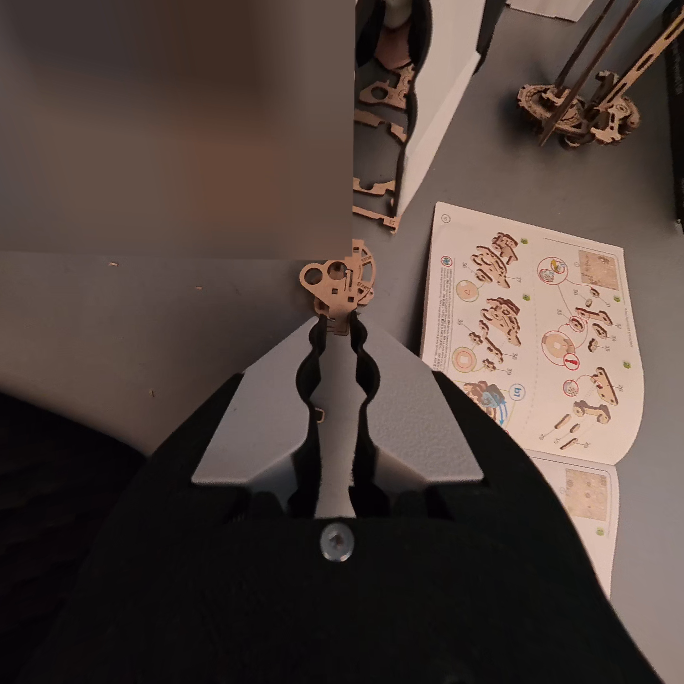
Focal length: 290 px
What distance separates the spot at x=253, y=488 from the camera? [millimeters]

It's about 63 millimeters away.

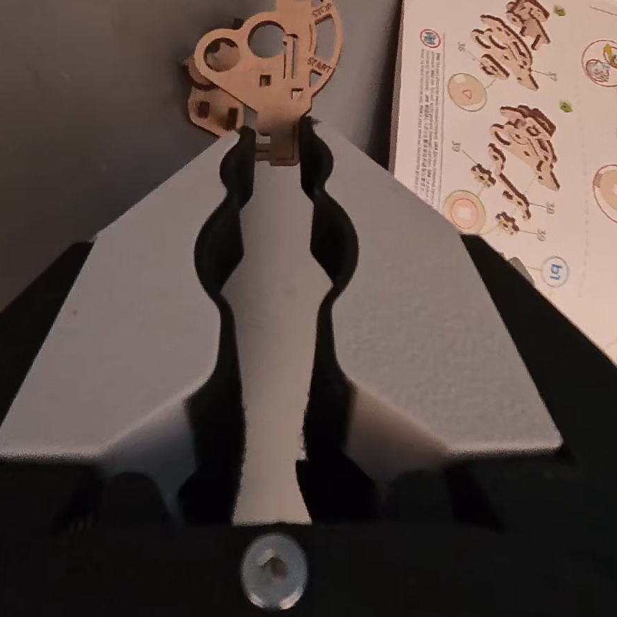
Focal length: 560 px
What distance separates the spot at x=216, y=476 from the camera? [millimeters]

It's about 179 millimeters away.

